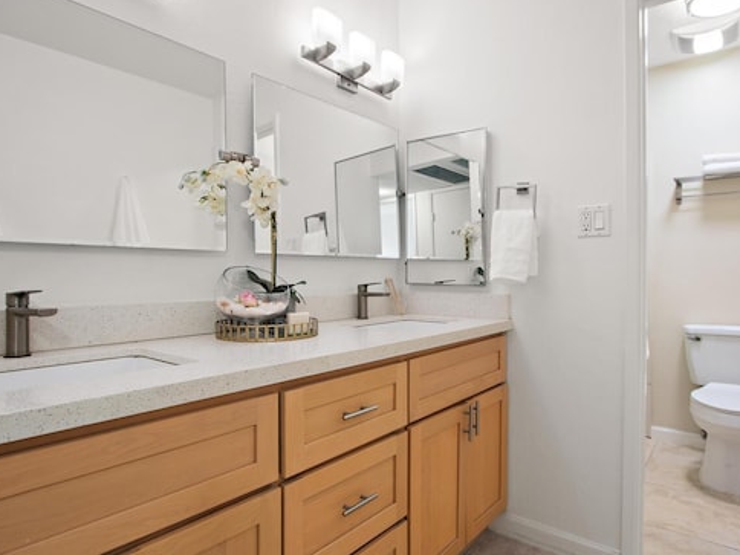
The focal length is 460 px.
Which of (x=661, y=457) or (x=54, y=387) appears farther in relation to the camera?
(x=661, y=457)

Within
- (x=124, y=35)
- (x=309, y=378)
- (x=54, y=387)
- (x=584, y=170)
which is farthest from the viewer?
(x=584, y=170)

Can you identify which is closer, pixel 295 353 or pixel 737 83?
pixel 295 353

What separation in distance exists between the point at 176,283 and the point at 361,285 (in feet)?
2.54

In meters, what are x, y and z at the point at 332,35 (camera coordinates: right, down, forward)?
(-0.14, -0.95, 1.86)

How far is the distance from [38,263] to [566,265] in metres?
1.67

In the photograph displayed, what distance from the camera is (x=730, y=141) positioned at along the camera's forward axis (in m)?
2.60

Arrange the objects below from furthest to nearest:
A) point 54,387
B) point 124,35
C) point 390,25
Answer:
point 390,25 > point 124,35 > point 54,387

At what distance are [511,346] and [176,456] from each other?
1405 millimetres

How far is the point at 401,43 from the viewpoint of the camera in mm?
2286

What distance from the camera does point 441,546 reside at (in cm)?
143

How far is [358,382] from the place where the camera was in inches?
45.4

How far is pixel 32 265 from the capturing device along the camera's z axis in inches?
46.7

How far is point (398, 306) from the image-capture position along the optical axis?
2.15 metres

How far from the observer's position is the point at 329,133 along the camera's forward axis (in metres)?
1.94

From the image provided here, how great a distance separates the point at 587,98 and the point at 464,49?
62 centimetres

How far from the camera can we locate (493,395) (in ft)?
5.70

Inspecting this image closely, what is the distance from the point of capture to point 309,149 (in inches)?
73.2

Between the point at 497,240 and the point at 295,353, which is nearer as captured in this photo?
the point at 295,353

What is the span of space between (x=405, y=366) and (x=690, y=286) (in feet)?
7.57

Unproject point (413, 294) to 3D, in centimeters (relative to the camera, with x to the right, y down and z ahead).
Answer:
(21, 8, 219)

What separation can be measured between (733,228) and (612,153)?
1.55 meters

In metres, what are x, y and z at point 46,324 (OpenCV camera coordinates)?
(-0.80, 0.12, 1.18)
